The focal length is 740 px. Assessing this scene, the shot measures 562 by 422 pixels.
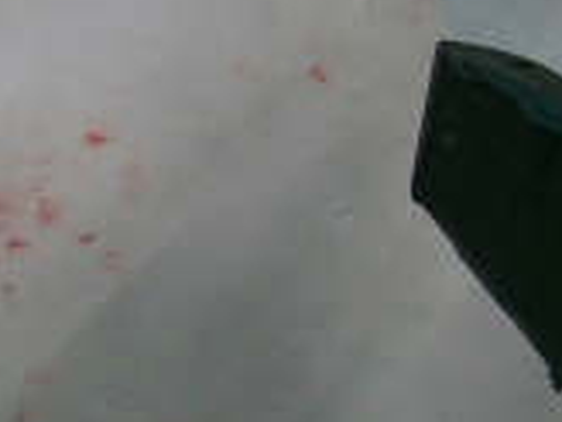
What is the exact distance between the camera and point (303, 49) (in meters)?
0.151

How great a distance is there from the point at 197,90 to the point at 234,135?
0.013m

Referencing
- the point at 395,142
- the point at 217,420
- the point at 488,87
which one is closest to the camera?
the point at 488,87

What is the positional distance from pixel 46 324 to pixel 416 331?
0.061m

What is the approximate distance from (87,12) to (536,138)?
0.100 m

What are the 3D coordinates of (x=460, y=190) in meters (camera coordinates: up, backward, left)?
(0.003, -0.102, -0.022)

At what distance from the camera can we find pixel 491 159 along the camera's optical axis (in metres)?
0.097

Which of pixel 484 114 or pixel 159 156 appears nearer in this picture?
pixel 484 114

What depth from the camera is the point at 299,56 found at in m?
0.150

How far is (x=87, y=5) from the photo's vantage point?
0.505 ft

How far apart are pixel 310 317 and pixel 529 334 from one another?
0.040m

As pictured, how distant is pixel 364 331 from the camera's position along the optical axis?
0.127m

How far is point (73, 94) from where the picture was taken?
14.4 centimetres

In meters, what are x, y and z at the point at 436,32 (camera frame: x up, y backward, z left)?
(0.036, -0.154, -0.030)

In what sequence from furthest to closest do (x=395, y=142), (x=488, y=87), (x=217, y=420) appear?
1. (x=395, y=142)
2. (x=217, y=420)
3. (x=488, y=87)

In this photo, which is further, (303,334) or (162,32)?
(162,32)

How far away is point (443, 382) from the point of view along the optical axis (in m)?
0.125

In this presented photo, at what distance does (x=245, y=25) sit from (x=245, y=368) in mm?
70

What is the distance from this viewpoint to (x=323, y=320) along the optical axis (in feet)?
0.419

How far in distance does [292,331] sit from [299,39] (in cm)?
6.0

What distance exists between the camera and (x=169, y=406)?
12.0 centimetres

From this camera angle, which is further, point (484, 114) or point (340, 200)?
point (340, 200)

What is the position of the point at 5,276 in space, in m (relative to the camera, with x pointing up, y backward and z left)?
(-0.012, -0.127, 0.049)
